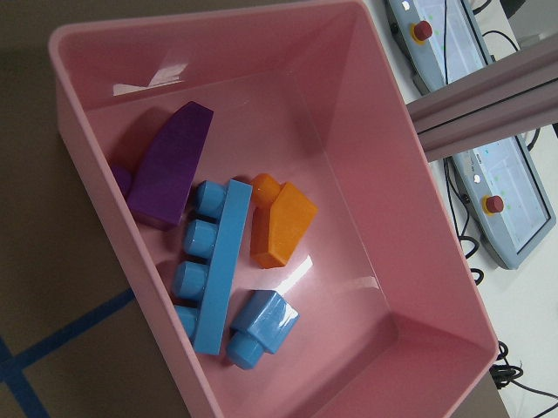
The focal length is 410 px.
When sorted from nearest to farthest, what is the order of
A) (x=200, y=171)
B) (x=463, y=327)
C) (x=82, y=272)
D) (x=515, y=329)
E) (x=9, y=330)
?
(x=9, y=330)
(x=82, y=272)
(x=200, y=171)
(x=463, y=327)
(x=515, y=329)

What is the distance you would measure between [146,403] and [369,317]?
221 mm

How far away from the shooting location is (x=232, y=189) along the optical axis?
31.2cm

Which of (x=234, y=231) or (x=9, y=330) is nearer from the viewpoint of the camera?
(x=9, y=330)

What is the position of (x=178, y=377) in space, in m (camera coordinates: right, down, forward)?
(-0.069, 0.113, 0.276)

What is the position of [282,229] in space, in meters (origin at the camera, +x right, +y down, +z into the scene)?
(0.002, 0.015, 0.330)

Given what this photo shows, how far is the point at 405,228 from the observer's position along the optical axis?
0.372 m

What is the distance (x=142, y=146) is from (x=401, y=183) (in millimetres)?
219

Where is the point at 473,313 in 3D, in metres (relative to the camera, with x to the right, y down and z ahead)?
(0.169, 0.088, 0.352)

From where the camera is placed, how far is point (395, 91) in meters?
0.331

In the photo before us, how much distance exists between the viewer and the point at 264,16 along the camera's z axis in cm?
27.3

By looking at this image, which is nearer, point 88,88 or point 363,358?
point 88,88

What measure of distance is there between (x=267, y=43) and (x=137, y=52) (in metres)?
0.113

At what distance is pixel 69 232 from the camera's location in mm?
277

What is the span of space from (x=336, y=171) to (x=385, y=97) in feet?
0.312

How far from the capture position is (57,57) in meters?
0.195

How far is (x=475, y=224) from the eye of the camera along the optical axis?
71.0cm

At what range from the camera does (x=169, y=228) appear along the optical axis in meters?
0.300

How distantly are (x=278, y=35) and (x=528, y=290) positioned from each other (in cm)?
72.1

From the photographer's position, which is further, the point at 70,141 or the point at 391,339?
the point at 391,339

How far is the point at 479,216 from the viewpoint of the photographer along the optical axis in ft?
2.242

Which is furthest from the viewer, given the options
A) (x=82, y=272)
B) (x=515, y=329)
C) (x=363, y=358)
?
(x=515, y=329)

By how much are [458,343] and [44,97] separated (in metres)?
0.394
